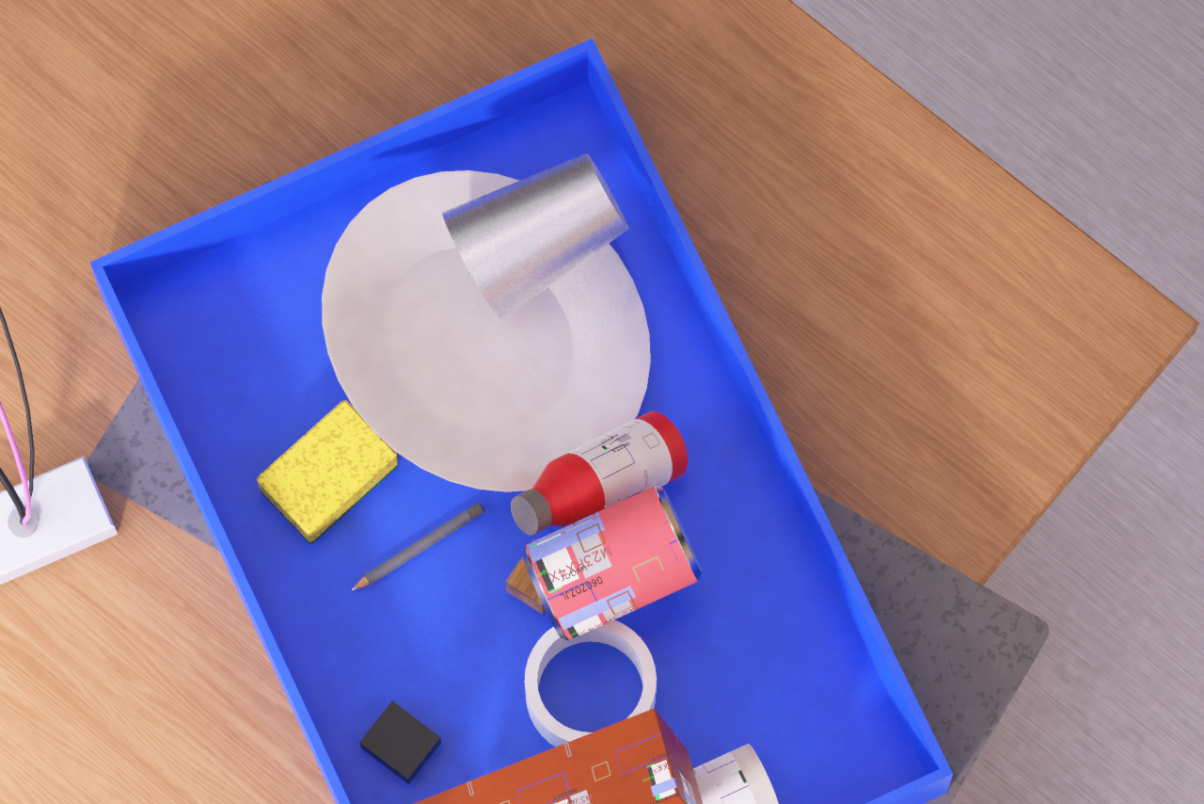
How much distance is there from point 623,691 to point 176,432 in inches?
14.61

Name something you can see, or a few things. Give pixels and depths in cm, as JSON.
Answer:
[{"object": "plate", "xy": [467, 359], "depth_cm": 396.2}, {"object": "can", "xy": [611, 563], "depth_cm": 383.6}]

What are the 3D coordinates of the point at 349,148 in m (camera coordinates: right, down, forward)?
(-0.183, -0.184, 3.966)

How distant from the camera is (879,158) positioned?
404.2 cm

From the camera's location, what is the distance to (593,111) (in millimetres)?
4048

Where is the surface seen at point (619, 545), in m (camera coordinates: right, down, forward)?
(0.012, 0.101, 3.837)

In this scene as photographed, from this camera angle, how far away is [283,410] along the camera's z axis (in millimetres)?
3992

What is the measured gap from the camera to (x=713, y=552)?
156.08 inches

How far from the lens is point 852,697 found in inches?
155.02

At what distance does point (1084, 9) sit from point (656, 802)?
1.280 m

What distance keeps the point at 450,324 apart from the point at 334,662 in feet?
0.848

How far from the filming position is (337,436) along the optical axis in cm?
394.9

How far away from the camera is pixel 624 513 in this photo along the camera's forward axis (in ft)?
12.627

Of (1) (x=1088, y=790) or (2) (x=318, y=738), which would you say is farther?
(1) (x=1088, y=790)

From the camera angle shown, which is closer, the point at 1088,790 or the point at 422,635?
the point at 422,635

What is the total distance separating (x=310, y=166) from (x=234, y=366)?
0.160m

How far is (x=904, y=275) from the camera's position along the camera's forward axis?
4.019 metres
